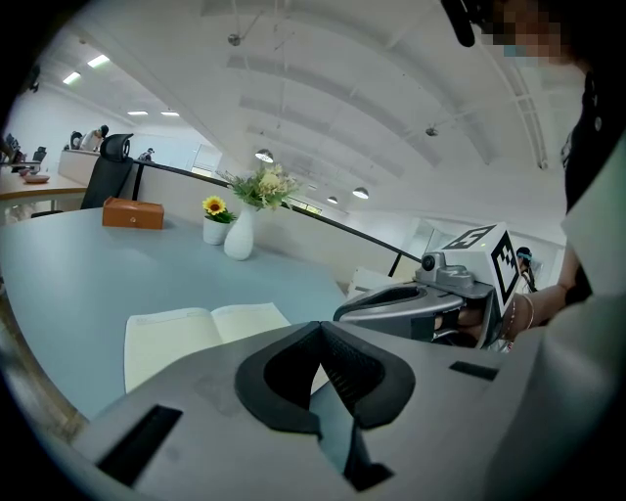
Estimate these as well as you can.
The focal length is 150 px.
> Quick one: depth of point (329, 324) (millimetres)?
It's roughly 99 mm from the lens.
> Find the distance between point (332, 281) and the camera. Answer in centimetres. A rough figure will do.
Roughly 66 cm from the viewpoint.
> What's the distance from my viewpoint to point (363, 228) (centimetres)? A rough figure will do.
I'd say 511 cm.
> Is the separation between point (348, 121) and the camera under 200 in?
Yep.
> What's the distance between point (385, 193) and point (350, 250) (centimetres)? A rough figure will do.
Around 469 cm, point to point.
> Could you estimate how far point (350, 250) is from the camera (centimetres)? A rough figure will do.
88 cm.
